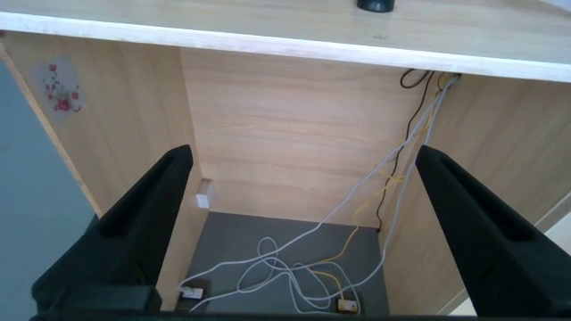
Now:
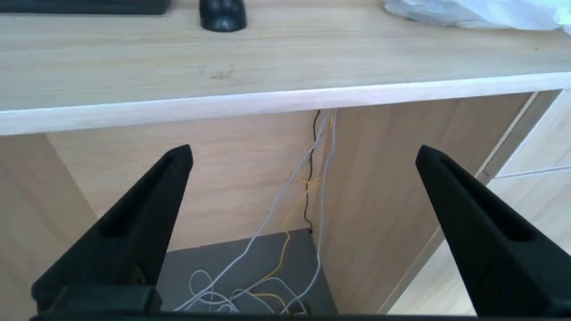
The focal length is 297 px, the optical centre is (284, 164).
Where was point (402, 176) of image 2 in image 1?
[500, 179]
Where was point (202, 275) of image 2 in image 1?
[269, 242]
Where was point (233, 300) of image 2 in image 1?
[293, 270]
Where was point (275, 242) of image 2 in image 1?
[340, 231]
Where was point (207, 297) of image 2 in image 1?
[271, 261]
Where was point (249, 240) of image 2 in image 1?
[316, 224]
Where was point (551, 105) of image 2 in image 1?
out of view
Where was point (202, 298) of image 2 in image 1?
[267, 261]
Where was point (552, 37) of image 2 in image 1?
out of view
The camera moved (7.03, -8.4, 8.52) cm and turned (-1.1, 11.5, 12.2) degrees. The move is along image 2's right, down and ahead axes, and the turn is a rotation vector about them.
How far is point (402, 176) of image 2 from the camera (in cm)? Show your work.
Same point in image 1: (500, 179)
Lens distortion: small
Without the rotation = (500, 179) rotated by (1.1, -11.5, -12.2) degrees = (418, 137)
Disparity in y = 137 - 176 = -39 px
Pixels from centre = 137 - 164 = -27 px
Depth = (focal length × move down - pixels from centre × move ahead) / disparity = (297 × (-8.4) - (-27) × 8.52) / (-39) = (-2494.8 - (-230.04)) / (-39) = -2264.76 / (-39) = 58.1 cm
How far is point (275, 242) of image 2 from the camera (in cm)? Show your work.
Same point in image 1: (340, 231)
Lens distortion: small
Without the rotation = (340, 231) rotated by (1.1, -11.5, -12.2) degrees = (292, 217)
Disparity in y = 217 - 242 = -25 px
Pixels from centre = 217 - 164 = 53 px
Depth = (focal length × move down - pixels from centre × move ahead) / disparity = (297 × (-8.4) - 53 × 8.52) / (-25) = (-2494.8 - 451.56) / (-25) = -2946.36 / (-25) = 117.9 cm
